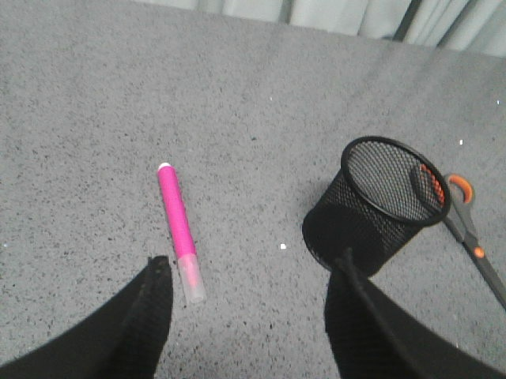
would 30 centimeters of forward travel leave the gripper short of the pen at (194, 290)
no
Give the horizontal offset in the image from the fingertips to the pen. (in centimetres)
4 centimeters to the left
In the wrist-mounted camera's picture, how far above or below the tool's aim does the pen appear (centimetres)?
11 centimeters down
